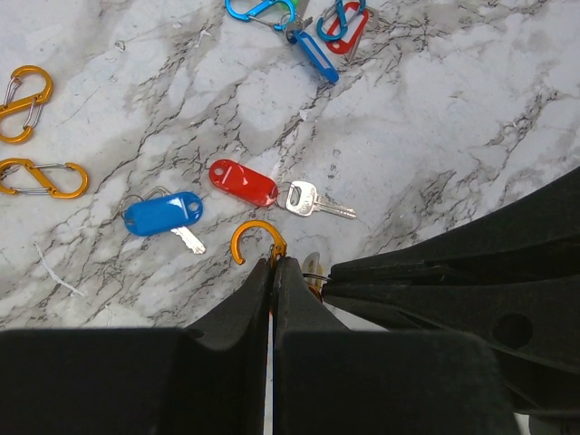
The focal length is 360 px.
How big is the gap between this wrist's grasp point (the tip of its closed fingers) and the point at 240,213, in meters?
0.10

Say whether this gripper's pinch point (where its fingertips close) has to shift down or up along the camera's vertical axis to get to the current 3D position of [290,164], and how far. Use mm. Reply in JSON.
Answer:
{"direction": "up", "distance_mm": 60}

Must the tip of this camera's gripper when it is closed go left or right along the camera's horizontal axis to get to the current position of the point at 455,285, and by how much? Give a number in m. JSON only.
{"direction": "right", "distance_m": 0.055}

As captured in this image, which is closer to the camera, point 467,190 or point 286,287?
point 286,287

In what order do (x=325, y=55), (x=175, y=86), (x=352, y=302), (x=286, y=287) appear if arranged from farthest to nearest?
(x=325, y=55)
(x=175, y=86)
(x=352, y=302)
(x=286, y=287)

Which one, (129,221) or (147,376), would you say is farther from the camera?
(129,221)

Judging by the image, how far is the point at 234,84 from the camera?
25.3 cm

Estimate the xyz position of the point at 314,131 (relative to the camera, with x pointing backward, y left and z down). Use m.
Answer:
(-0.262, -0.015, -0.067)

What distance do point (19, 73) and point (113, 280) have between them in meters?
0.14

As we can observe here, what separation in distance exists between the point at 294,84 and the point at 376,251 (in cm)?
13.7

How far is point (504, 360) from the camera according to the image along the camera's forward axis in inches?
4.14

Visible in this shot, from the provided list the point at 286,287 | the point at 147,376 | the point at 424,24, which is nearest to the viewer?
the point at 147,376

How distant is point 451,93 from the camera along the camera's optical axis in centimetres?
29.5

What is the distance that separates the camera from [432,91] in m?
0.29

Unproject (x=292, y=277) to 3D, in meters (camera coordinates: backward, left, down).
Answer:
(-0.116, 0.000, 0.018)

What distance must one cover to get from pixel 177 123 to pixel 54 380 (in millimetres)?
232

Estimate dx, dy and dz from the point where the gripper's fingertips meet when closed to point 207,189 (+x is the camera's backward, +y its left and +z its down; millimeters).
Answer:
(-90, 51, -40)

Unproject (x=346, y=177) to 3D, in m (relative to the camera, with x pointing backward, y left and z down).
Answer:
(-0.263, -0.039, -0.033)

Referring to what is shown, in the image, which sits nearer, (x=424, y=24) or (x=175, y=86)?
(x=175, y=86)

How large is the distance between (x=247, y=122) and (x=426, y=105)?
0.15 m

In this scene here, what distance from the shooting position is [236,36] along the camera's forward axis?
0.26 m

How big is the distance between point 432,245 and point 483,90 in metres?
0.26

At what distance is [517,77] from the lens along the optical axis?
315 mm

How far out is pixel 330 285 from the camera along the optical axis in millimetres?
141

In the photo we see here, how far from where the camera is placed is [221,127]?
0.25 m

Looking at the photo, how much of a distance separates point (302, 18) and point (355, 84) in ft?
0.21

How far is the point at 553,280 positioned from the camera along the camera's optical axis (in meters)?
0.07
